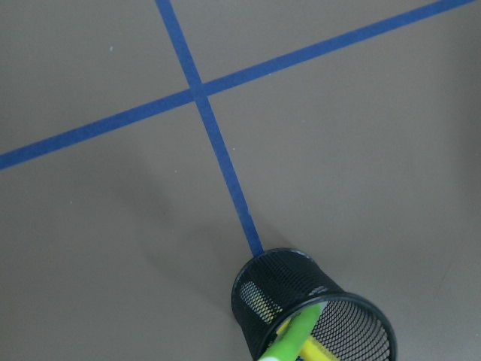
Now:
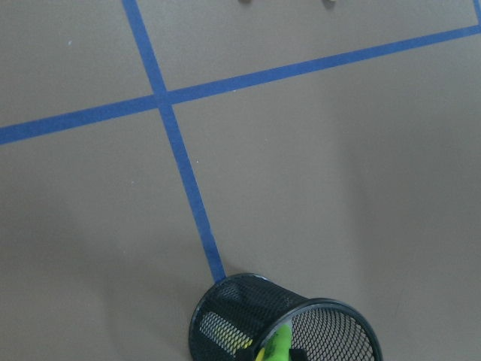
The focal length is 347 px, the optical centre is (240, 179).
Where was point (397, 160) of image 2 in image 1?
[455, 131]
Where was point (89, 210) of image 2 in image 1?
[142, 197]
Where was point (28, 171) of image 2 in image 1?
[90, 167]
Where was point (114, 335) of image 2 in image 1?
[169, 296]
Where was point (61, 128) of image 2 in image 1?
[112, 129]
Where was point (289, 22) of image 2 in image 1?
out of view
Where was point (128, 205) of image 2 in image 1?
[174, 192]
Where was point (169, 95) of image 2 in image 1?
[204, 87]
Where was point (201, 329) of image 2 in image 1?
[241, 295]
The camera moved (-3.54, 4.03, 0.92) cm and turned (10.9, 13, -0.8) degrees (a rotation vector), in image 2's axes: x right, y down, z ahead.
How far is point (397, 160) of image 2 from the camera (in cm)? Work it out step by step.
Same point in image 1: (455, 131)
Lens distortion: small
Corrected for the turn = (455, 131) rotated by (-10.9, -13, 0.8) degrees = (357, 201)
Parallax in y = 201 - 160 = 41 px
Pixels from centre = 201 - 179 = 22 px
Depth = (focal length * move down - pixels from centre * move ahead) / parallax = (347 * 4.03 - 22 * 0.92) / 41 = (1398.41 - 20.24) / 41 = 1378.17 / 41 = 33.6 cm
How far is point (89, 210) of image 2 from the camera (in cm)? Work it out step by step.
Same point in image 1: (142, 197)
Lens distortion: small
Corrected for the turn = (142, 197) rotated by (-10.9, -13, 0.8) degrees = (44, 268)
Parallax in y = 268 - 210 = 58 px
Pixels from centre = 268 - 179 = 89 px
Depth = (focal length * move down - pixels from centre * move ahead) / parallax = (347 * 4.03 - 89 * 0.92) / 58 = (1398.41 - 81.88) / 58 = 1316.53 / 58 = 22.7 cm
